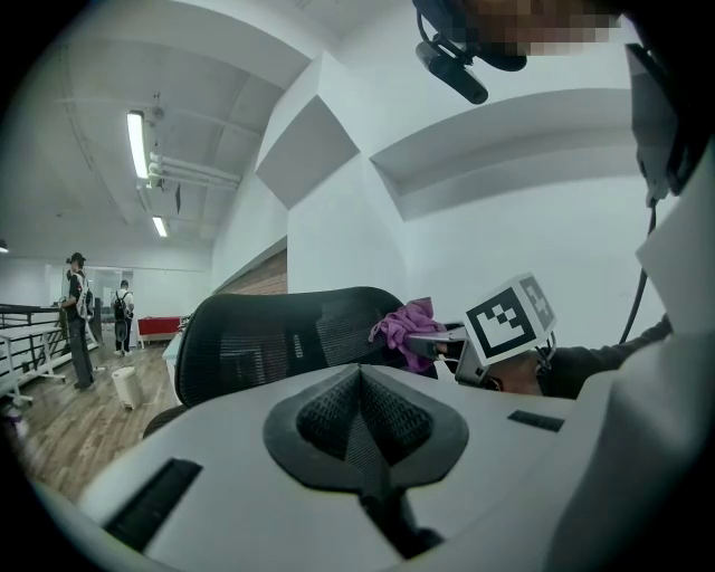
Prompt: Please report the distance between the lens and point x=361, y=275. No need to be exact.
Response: 39 cm, roughly.

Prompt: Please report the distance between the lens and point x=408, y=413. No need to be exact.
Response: 6 cm, roughly.

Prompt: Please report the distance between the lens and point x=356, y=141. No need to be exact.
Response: 39 cm, roughly.

